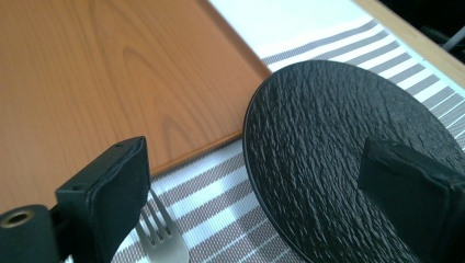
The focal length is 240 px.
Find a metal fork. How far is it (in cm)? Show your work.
Location: (163, 244)
Edges: (141, 239), (174, 223)
Size in the image = √((174 - 141)² + (239 - 223)²) = 37 px
True size ≈ 2.4 cm
Depth = focal length · true size / size in the image = 240 · 2.4 / 37 = 15.6 cm
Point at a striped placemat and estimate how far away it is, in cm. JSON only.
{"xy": [205, 194], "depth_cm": 18.7}
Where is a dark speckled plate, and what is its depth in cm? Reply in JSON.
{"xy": [325, 104], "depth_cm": 23.5}
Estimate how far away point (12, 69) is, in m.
0.216
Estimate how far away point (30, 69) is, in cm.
21.9
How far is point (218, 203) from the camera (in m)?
0.184
